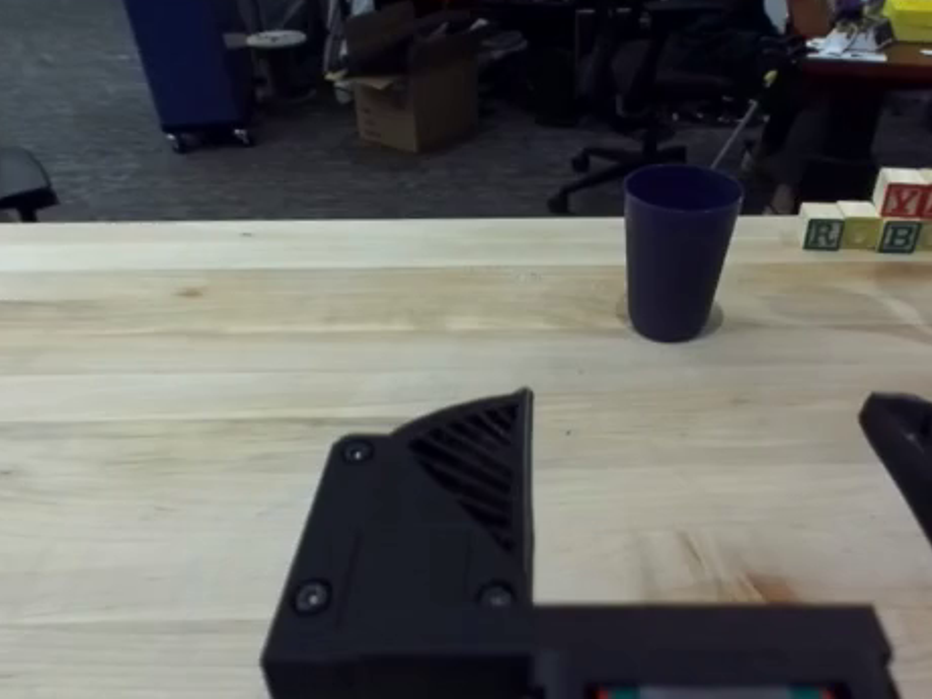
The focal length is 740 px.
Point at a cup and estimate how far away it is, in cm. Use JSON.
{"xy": [667, 284], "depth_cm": 48.1}
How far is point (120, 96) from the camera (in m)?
3.112
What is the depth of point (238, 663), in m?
0.323
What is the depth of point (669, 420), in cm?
44.7
